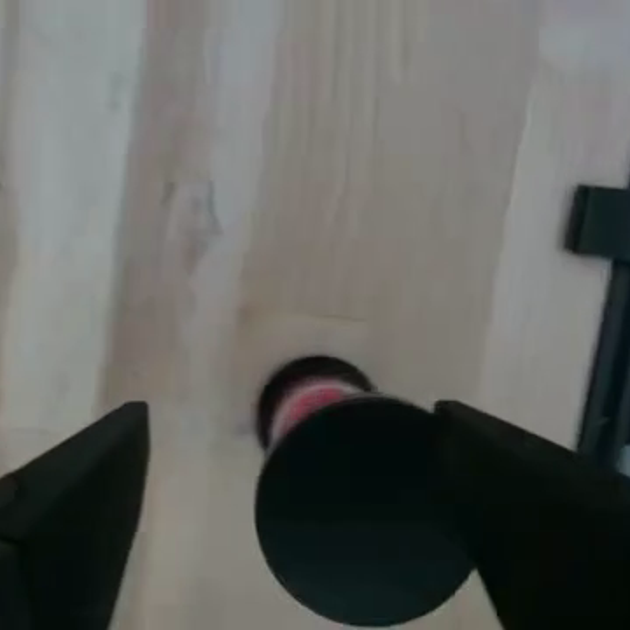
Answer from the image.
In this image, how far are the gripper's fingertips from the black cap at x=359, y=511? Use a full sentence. From the fingertips, the distance to the black cap at x=359, y=511 comes to 0.022 meters.
